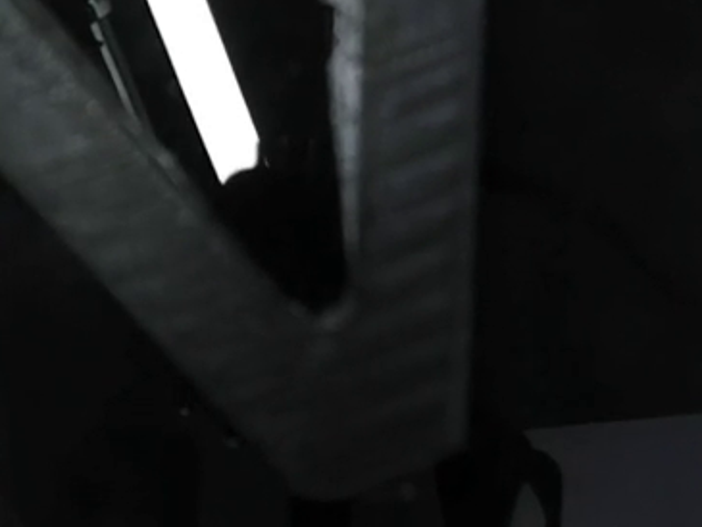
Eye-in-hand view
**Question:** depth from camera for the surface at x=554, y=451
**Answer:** Depth: 8.9 cm.

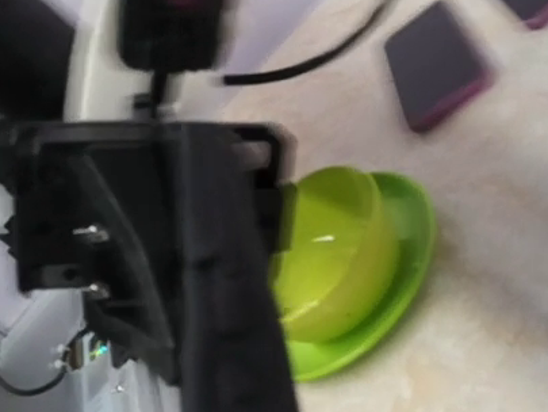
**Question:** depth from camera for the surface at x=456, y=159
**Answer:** Depth: 42.7 cm.

